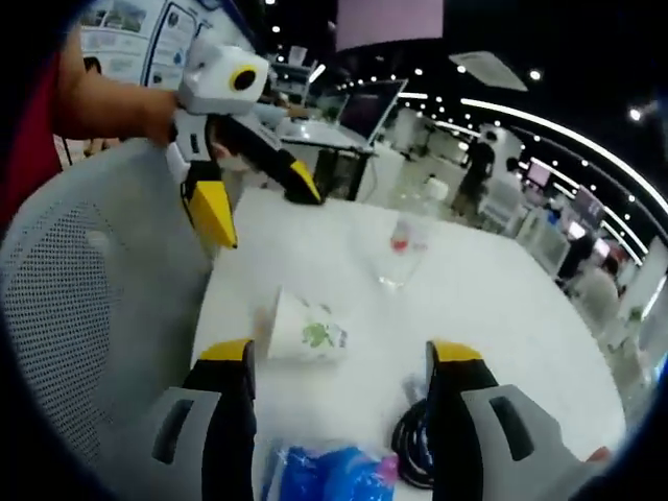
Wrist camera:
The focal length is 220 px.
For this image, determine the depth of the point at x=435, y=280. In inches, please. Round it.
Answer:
Depth: 16 inches.
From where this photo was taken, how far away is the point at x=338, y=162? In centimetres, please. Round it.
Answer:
169 centimetres or so.
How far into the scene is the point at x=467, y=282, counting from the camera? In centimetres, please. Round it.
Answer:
It's roughly 42 centimetres from the lens.
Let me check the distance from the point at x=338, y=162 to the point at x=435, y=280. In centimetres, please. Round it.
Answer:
It comes to 150 centimetres.
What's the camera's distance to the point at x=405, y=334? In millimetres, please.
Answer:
Roughly 272 millimetres.
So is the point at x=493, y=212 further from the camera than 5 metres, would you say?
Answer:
No
